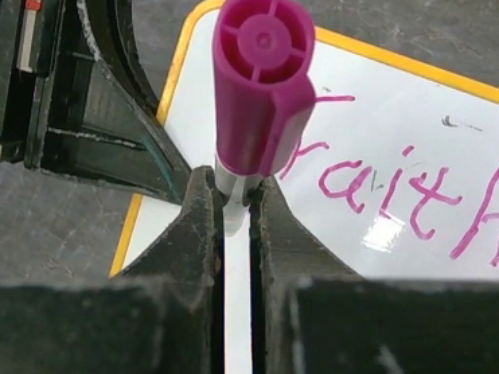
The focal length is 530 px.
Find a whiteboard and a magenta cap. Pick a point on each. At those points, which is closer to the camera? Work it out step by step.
Whiteboard: pixel (427, 172), depth ≈ 22.1 cm
Magenta cap: pixel (265, 31), depth ≈ 6.2 cm
Comparison: 6.2 < 22.1
Answer: magenta cap
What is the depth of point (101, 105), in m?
0.264
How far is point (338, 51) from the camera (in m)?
0.233
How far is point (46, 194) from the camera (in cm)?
41.1
